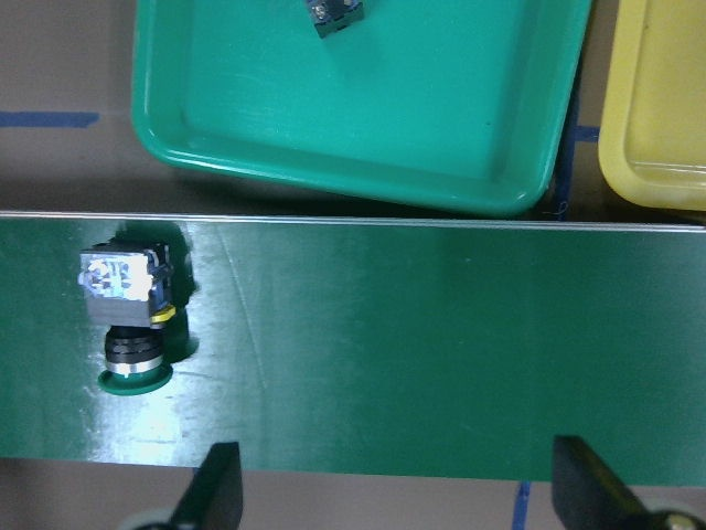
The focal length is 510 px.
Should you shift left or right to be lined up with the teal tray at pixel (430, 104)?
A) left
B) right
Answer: B
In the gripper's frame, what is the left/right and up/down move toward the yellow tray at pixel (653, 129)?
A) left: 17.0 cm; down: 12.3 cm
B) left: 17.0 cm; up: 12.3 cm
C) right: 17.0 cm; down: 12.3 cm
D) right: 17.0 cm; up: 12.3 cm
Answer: D
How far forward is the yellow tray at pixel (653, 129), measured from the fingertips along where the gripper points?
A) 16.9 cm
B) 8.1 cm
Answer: A
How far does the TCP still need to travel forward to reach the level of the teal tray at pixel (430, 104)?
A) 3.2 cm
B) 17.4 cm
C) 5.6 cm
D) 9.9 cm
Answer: B
